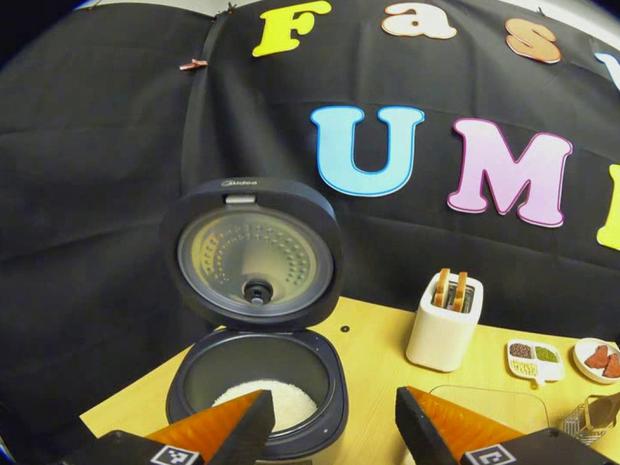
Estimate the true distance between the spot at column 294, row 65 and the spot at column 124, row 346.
1.193 m
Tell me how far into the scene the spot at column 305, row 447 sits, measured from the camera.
0.198 m
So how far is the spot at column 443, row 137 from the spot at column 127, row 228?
0.974 m
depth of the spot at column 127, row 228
0.750 m
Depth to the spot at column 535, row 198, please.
0.552 m
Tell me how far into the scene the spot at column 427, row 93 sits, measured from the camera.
0.629 m
